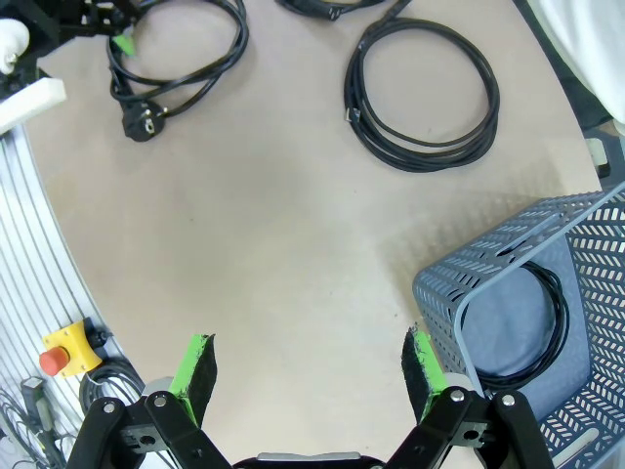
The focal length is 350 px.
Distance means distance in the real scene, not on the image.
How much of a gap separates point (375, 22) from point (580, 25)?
23.8 cm

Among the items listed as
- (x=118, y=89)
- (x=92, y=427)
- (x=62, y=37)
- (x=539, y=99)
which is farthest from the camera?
(x=539, y=99)

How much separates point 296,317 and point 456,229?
18.3cm

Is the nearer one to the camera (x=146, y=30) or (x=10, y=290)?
(x=146, y=30)

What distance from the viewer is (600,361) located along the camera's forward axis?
1.109 ft

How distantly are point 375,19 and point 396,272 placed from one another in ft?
0.863

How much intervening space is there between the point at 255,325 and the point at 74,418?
479mm

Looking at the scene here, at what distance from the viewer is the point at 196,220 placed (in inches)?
12.84

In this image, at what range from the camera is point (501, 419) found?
7.7cm

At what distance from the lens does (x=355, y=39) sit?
0.315m

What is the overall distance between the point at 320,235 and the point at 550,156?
0.282m

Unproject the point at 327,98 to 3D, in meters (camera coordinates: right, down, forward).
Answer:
(0.014, -0.138, 0.320)

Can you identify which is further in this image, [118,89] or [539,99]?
[539,99]

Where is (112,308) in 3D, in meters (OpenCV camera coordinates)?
(-0.213, 0.071, 0.331)

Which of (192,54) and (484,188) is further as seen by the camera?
(484,188)

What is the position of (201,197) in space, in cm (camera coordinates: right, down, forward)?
(-10.6, -4.2, 32.4)

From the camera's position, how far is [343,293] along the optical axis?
33.9 cm

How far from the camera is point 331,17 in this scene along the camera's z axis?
0.284 meters

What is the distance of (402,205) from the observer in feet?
1.094

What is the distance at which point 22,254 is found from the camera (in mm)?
459

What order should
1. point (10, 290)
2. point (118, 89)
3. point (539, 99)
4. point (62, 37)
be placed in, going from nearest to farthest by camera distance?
1. point (62, 37)
2. point (118, 89)
3. point (539, 99)
4. point (10, 290)

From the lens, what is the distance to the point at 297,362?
344mm

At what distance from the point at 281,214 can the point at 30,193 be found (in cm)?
46.1
